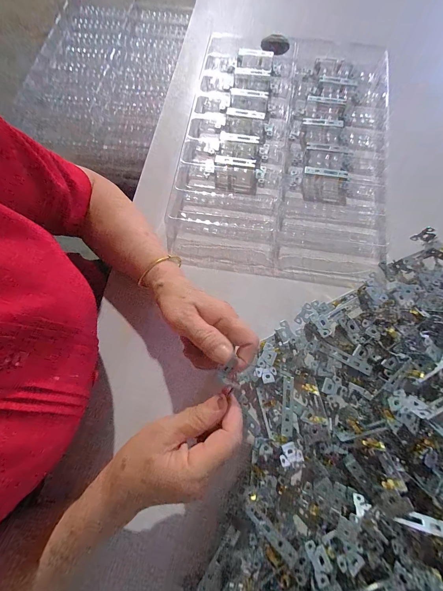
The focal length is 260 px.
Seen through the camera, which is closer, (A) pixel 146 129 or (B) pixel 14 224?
(B) pixel 14 224

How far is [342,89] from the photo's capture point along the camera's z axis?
1.571ft

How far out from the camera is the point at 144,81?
24.33 inches

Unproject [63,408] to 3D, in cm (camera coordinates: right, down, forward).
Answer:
(-14.7, 10.5, 23.8)

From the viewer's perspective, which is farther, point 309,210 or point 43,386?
point 309,210

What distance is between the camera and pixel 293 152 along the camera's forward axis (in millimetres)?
452

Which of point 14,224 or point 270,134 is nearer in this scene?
point 14,224

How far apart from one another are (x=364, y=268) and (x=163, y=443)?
0.361 metres

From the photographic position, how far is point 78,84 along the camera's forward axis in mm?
599

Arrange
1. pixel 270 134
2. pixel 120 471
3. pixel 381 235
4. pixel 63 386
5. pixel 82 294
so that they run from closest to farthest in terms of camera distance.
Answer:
pixel 120 471
pixel 63 386
pixel 82 294
pixel 381 235
pixel 270 134

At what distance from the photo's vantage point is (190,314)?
257 mm

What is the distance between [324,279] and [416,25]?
3.282ft

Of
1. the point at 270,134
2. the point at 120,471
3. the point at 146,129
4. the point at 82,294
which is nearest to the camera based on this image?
the point at 120,471

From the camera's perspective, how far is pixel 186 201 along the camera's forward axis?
0.432 metres

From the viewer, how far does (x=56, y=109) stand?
0.588 meters

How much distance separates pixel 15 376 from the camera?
8.36 inches

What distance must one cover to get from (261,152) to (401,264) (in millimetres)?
297

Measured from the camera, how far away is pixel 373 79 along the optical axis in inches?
19.92

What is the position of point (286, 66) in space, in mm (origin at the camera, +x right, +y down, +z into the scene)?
(130, -457, 512)

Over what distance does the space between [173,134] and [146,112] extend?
147mm

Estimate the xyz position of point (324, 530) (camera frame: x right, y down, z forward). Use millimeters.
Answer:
(111, 253, 277)

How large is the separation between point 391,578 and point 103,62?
1021 mm

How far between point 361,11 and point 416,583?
1332 mm
